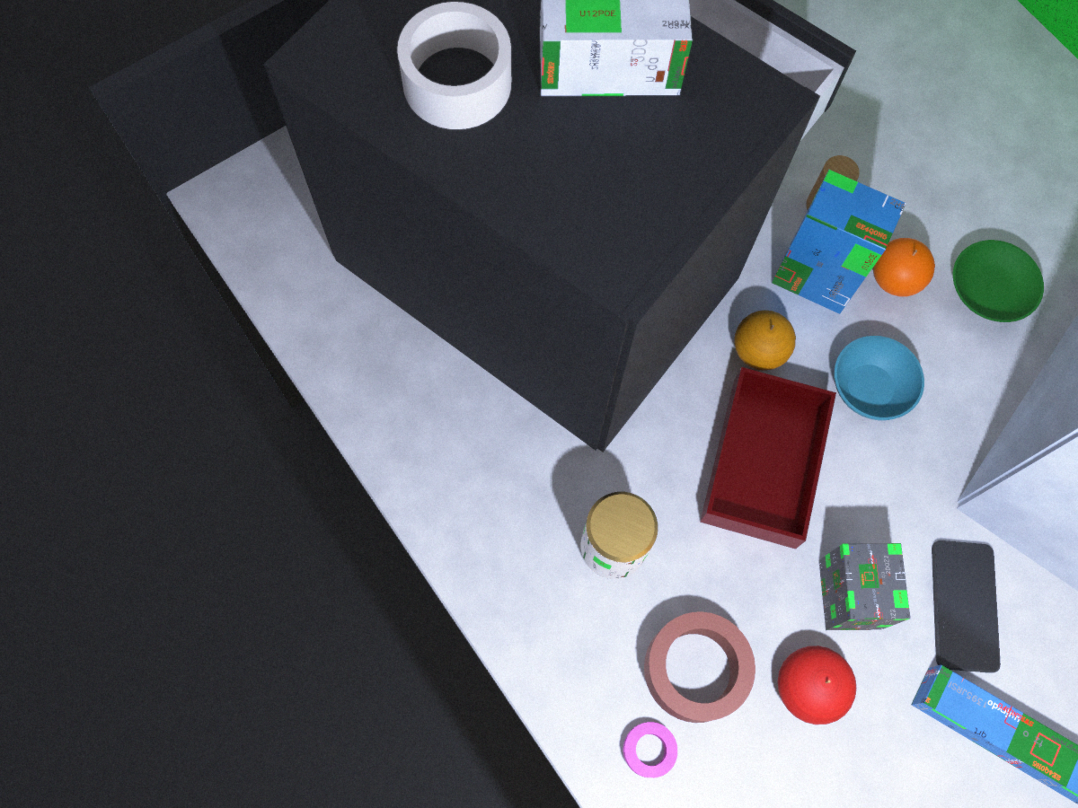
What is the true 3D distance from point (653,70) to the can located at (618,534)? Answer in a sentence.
The distance from point (653,70) to the can located at (618,534) is 45.4 cm.
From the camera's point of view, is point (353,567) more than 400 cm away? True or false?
False.
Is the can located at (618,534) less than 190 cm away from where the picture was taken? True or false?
True.
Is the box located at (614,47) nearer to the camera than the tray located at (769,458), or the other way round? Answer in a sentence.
Comparing the tray located at (769,458) with the box located at (614,47), the nearer to the camera is the box.
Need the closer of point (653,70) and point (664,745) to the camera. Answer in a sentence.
Between point (664,745) and point (653,70), the nearer to the camera turns out to be point (653,70).
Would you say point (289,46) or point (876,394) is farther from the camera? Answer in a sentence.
Between point (289,46) and point (876,394), the greater distance from the camera belongs to point (876,394).
